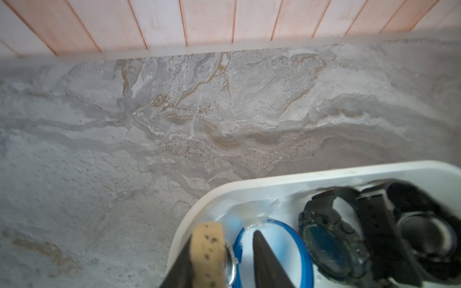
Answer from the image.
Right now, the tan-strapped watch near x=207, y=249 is 21 mm from the gripper tips.
